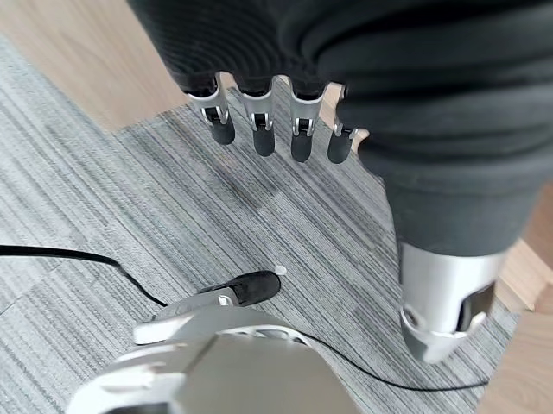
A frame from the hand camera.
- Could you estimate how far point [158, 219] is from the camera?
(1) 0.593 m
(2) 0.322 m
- 1
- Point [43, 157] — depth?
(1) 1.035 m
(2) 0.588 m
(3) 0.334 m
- 2
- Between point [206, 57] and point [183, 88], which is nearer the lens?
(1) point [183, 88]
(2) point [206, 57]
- 2
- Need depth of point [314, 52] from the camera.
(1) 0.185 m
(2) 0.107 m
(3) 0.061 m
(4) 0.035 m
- 3
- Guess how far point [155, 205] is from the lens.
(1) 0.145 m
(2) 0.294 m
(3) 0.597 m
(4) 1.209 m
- 3
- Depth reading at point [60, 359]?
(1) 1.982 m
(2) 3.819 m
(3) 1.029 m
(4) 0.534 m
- 4
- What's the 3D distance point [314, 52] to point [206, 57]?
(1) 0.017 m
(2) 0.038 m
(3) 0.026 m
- 2
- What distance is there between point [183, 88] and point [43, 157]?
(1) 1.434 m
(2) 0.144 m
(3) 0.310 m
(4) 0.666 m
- 4
